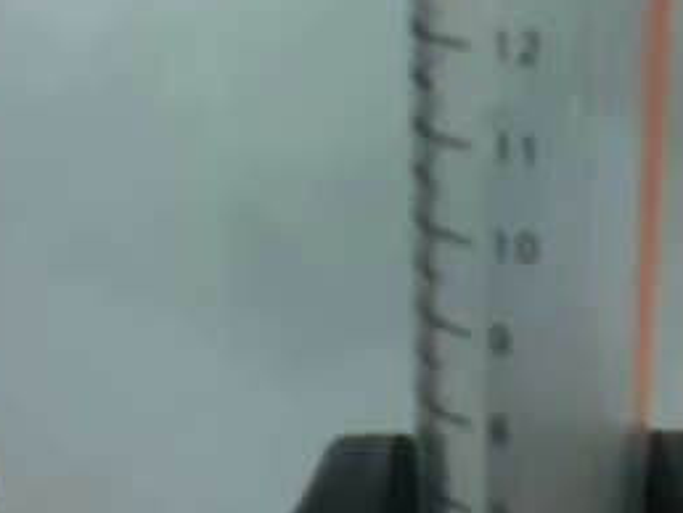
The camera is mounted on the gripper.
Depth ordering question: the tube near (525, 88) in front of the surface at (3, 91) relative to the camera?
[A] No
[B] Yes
B
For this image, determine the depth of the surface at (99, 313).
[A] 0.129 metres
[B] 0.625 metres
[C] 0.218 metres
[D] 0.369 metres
D
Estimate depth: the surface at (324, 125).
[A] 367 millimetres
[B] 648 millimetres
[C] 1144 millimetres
A
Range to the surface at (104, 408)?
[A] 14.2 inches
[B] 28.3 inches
A
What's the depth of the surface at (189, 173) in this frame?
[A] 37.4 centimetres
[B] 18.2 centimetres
A
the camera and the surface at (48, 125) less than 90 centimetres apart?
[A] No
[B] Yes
B
